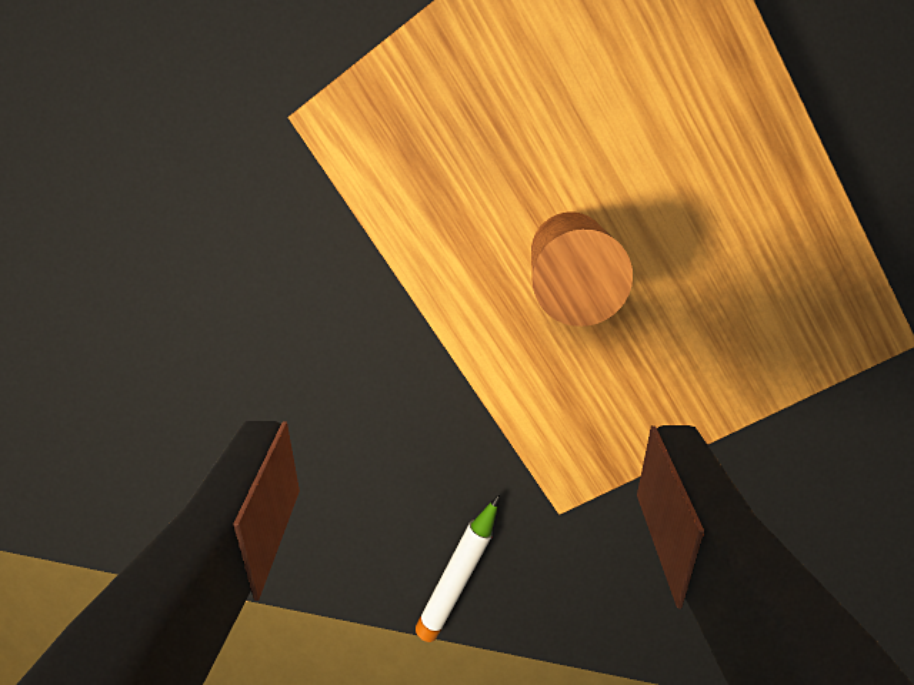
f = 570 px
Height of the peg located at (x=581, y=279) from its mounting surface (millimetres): 57 mm
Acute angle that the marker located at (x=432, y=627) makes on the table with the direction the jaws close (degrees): 67 deg
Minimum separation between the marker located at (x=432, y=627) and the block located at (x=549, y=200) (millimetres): 29 mm
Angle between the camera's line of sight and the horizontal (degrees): 71 deg
